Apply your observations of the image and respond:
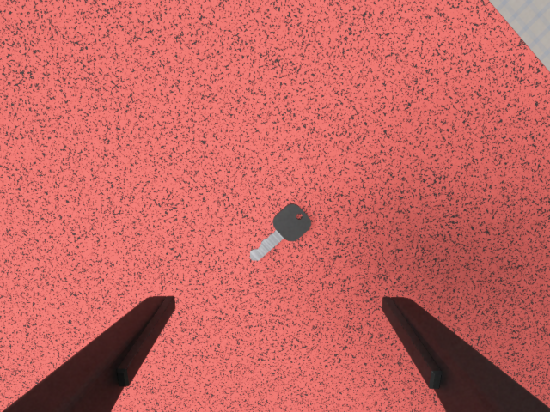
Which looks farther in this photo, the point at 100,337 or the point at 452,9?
the point at 452,9

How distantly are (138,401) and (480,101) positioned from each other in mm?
305

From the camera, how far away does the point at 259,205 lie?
18.3cm

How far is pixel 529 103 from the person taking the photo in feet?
0.562

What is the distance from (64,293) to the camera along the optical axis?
7.66 inches

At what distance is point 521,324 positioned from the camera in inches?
7.72

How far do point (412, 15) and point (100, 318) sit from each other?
0.900 ft

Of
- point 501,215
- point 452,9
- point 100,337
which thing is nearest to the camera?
point 100,337

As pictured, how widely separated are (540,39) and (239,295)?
1006 millimetres

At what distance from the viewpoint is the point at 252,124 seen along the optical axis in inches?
6.87

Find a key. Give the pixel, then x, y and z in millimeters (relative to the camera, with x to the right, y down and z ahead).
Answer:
(284,229), at (6, 15, 182)

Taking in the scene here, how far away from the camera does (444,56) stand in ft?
0.549

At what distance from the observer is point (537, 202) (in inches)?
7.15

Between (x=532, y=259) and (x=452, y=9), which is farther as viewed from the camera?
(x=532, y=259)

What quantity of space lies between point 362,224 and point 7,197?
8.99 inches

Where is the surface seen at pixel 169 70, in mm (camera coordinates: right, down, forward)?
(-62, -80, 170)

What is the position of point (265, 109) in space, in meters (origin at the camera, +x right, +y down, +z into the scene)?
(-0.005, -0.058, 0.173)

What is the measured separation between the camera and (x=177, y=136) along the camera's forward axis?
0.578 feet
